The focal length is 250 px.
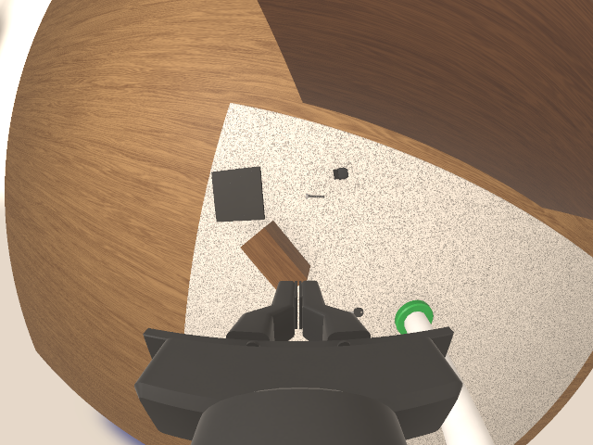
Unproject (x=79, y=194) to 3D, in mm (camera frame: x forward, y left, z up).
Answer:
(1546, 1854, 241)

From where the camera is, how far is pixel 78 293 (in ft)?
5.851

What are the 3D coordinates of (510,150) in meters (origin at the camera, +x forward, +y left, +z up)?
(0.654, -0.789, 0.265)

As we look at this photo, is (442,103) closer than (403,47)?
No

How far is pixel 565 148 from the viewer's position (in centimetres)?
38.3

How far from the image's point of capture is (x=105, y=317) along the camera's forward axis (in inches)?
69.30

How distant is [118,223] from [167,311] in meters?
0.751

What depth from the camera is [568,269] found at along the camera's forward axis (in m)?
0.408

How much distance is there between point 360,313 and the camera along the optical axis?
510 mm

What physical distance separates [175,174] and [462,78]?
58.28 inches

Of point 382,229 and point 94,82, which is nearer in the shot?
point 382,229

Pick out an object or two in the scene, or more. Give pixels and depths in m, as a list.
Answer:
- tile [238,195]: 0.492 m
- block [276,256]: 0.437 m
- key [358,311]: 0.510 m
- plug [340,173]: 0.448 m

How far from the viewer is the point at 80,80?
53.54 inches

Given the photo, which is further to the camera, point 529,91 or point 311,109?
point 311,109

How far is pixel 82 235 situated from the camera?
5.312 feet

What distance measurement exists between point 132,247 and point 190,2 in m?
1.823

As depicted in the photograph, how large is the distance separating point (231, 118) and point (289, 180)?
0.181 m

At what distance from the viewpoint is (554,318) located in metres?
0.438
